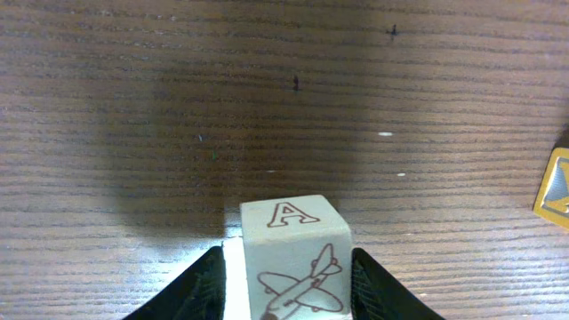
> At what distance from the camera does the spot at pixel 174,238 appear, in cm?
I'd say 10.5cm.
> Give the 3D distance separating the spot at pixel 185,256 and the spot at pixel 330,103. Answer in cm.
7.7cm
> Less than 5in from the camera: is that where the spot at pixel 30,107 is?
Yes
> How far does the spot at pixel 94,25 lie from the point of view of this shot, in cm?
About 8.7cm.
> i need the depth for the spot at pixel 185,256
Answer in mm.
That's 107mm.
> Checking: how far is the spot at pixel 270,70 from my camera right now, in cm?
Estimated at 9.8cm.
